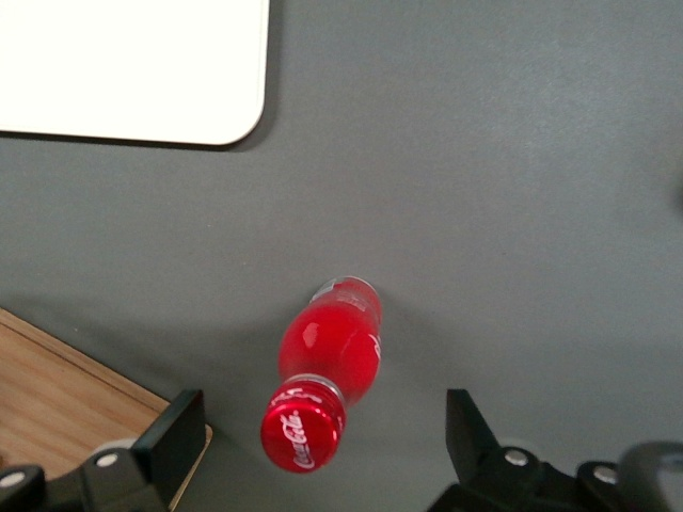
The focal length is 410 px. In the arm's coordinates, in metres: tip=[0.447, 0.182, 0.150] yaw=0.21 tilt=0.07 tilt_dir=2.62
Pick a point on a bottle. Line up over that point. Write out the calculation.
Bottle: at (324, 362)
Going straight down, the gripper lands at: (320, 397)
Gap right in the image ≈ -0.001 m
Gap up in the image ≈ 0.005 m
Image right, in the arm's axes = (cos(yaw), sin(yaw)) = (cos(0.21), sin(0.21)) = (0.978, 0.208)
Image up, in the arm's axes = (-sin(yaw), cos(yaw)) = (-0.208, 0.978)
Move = gap right × image right + gap up × image up = -0.001 × (0.978, 0.208) + 0.005 × (-0.208, 0.978) = (-0.002, 0.005) m
Target = tip + move = (0.447, 0.182) + (-0.002, 0.005) = (0.445, 0.187) m
Distance to move = √((-0.002)² + 0.005²) = 0.005 m
Lined up to begin with (within 0.02 m)? 0.005 < 0.02, so yes
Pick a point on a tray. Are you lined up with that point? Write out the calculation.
Tray: at (138, 63)
Going straight down, the gripper lands at: (320, 397)
Gap right in the image ≈ -0.152 m
Gap up in the image ≈ 0.188 m
Image right, in the arm's axes = (cos(yaw), sin(yaw)) = (cos(0.21), sin(0.21)) = (0.978, 0.208)
Image up, in the arm's axes = (-sin(yaw), cos(yaw)) = (-0.208, 0.978)
Move = gap right × image right + gap up × image up = -0.152 × (0.978, 0.208) + 0.188 × (-0.208, 0.978) = (-0.188, 0.152) m
Target = tip + move = (0.447, 0.182) + (-0.188, 0.152) = (0.259, 0.334) m
Distance to move = √((-0.188)² + 0.152²) = 0.242 m
Lined up (within 0.02 m)? 0.242 ≥ 0.02, so no
